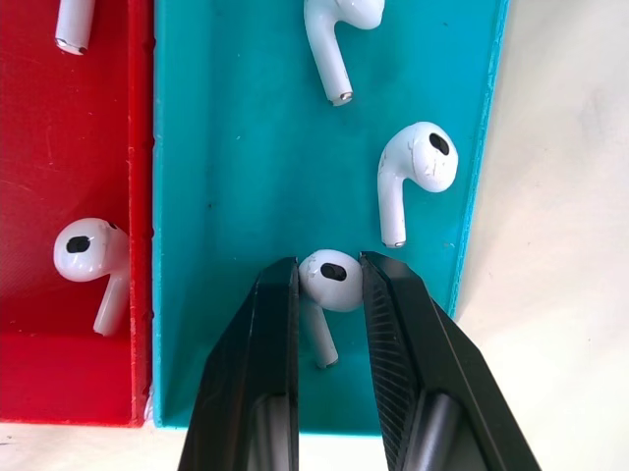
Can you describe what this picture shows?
A black two-fingered gripper is closed around one of several white earbuds, which lie in two brightly coloured open containers placed side by side.
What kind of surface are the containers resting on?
A pale, off-white surface
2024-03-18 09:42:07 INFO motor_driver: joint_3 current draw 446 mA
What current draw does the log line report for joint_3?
446 mA
Which is closer to the camera if you compare the point at column 158, row 106 and the blue tray at column 236, row 177?
point at column 158, row 106
